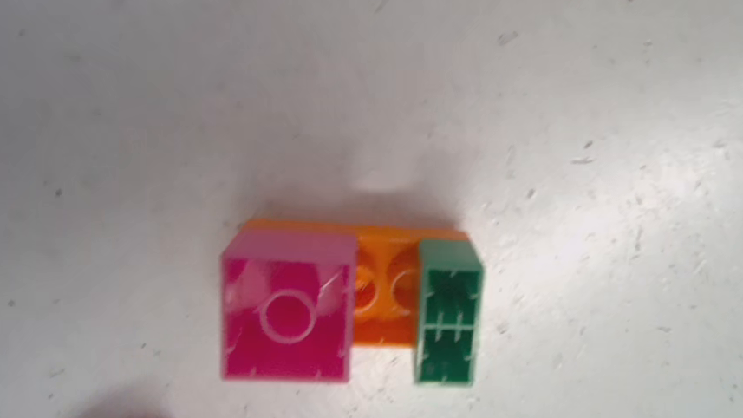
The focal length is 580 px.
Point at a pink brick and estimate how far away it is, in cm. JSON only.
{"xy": [290, 274], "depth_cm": 14.2}
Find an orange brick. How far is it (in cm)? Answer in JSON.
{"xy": [388, 245], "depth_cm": 16.1}
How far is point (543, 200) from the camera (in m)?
0.176
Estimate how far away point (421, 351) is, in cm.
14.9
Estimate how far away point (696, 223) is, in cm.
18.2
